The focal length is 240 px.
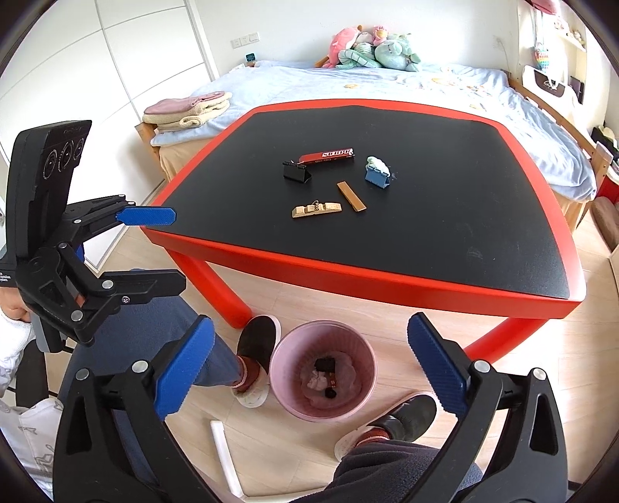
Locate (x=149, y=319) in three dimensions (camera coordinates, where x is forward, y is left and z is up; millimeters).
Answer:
(229, 190, -81)

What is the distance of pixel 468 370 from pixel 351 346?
0.48 meters

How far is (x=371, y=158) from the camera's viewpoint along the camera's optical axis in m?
0.30

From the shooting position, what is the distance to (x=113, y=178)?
1.06m

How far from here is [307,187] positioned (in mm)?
318

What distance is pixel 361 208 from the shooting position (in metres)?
0.27

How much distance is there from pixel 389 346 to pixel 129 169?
168.1 cm

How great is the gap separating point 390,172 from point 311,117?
0.28 metres

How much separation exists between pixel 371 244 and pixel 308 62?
1698 millimetres

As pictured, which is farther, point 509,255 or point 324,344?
point 324,344

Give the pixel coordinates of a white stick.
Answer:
(226,457)

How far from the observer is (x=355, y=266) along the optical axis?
0.23m

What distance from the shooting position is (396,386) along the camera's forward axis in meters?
0.52

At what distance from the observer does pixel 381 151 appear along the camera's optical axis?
349 millimetres

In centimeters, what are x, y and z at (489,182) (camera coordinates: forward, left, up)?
(26.9, -26.8, 10.2)

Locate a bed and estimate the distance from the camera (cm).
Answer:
(387,85), 79.4 cm

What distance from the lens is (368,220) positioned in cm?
26.2

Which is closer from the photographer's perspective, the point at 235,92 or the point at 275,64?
the point at 235,92

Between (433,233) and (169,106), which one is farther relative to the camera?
(169,106)
